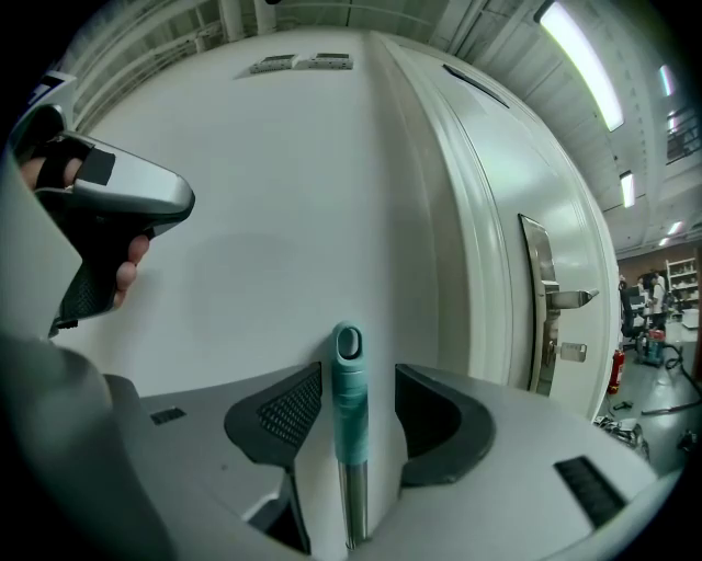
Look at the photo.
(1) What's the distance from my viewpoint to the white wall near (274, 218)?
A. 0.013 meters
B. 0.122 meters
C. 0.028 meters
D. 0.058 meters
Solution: B
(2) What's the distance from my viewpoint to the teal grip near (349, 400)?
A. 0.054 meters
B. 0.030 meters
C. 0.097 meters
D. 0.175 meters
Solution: C
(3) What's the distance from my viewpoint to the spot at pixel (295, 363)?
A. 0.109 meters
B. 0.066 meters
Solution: A
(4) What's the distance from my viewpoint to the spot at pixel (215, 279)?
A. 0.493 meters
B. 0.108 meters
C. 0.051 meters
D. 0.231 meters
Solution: B
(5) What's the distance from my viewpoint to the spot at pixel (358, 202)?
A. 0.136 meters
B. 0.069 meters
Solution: A
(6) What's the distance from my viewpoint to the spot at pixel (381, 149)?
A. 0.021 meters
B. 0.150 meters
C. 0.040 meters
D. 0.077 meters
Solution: B
